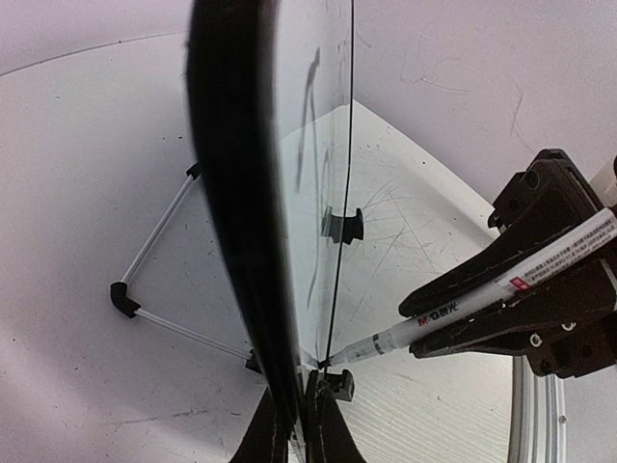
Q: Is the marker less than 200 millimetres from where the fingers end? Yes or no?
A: Yes
